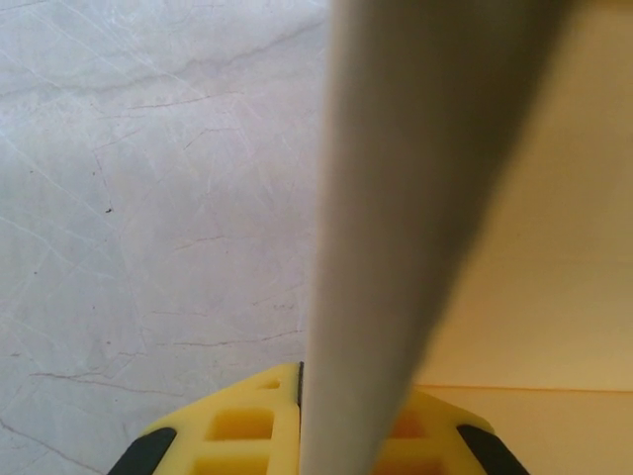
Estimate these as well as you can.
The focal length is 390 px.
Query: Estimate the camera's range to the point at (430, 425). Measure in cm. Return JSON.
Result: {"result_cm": 6.3}
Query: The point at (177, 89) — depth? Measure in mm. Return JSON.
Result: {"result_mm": 149}
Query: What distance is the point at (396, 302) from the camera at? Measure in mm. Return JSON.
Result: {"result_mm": 129}
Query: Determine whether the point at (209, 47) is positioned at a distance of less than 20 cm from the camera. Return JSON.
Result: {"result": true}
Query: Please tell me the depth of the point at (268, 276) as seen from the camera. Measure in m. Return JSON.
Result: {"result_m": 0.126}
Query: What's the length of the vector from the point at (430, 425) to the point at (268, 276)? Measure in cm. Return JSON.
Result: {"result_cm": 7.3}
